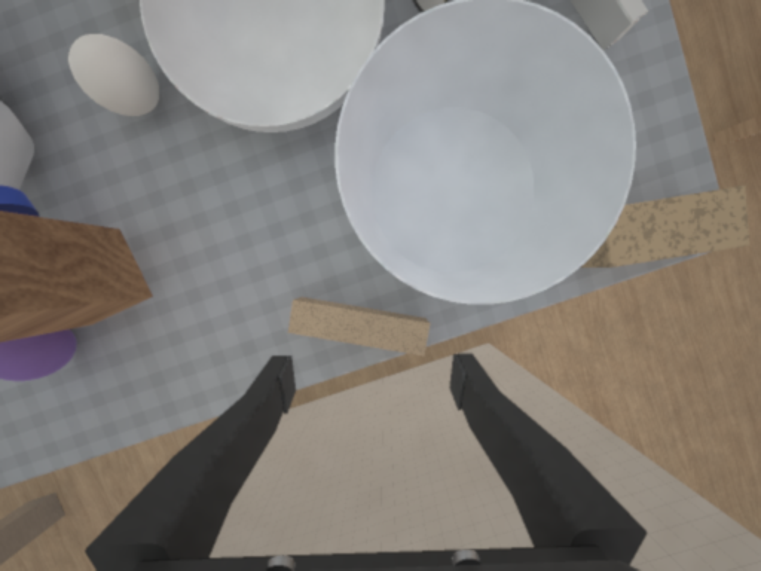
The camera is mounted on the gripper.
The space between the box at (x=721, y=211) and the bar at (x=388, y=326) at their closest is 11.1 cm.
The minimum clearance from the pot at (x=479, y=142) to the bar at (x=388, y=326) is 2.6 cm.
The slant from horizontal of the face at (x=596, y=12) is 90 degrees.
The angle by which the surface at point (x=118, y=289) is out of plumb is 0 degrees.
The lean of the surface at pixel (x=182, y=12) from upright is 47 degrees.
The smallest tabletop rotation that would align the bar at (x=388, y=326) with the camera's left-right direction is 10 degrees.
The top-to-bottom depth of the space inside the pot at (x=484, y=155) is 5.9 cm.
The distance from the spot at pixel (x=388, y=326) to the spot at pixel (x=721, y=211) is 20.6 cm.
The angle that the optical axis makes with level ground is 86 degrees.
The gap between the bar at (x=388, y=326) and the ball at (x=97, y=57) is 15.3 cm.
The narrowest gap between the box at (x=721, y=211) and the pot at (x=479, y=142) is 2.0 cm.
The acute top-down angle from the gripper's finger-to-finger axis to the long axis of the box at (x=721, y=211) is 9 degrees.
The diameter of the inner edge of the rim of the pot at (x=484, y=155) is 13.5 cm.
